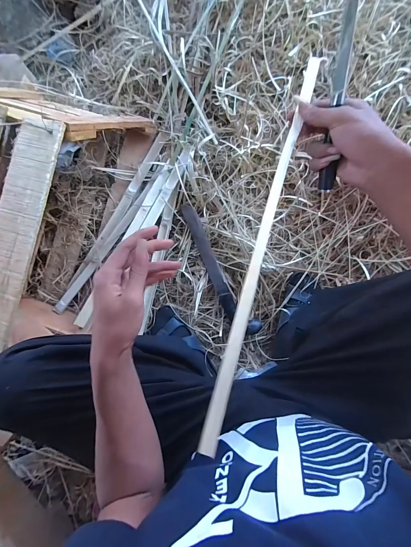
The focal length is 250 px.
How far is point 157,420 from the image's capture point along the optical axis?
38.3 centimetres

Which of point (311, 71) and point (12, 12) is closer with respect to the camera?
point (311, 71)

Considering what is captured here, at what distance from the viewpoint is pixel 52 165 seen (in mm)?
401

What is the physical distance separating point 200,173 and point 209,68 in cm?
25.6

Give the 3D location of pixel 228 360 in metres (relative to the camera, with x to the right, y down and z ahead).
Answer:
(0.022, 0.082, 0.237)

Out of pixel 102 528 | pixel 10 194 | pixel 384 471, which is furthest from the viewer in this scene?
pixel 10 194

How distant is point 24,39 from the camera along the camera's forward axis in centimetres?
77.3

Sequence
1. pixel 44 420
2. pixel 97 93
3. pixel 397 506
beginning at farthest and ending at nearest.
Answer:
1. pixel 97 93
2. pixel 44 420
3. pixel 397 506

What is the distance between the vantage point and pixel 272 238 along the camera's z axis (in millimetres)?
641

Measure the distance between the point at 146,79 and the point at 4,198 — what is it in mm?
539

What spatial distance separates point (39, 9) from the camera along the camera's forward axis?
770 mm

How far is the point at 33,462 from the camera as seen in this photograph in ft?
2.125

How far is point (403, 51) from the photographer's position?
55.4 centimetres

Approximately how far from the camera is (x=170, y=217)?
0.694 m

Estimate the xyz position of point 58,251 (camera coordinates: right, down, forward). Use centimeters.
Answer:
(-40.5, -6.1, 69.3)

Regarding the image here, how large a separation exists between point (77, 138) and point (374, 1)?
72.1cm

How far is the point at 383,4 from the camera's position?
559 millimetres

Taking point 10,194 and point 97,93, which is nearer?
point 10,194

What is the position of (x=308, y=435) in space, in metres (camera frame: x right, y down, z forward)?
(0.116, 0.183, 0.284)

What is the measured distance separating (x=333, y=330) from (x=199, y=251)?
38.0 cm

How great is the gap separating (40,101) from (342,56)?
66.3cm

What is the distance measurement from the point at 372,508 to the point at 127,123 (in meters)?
0.692

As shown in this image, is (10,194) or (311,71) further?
(10,194)
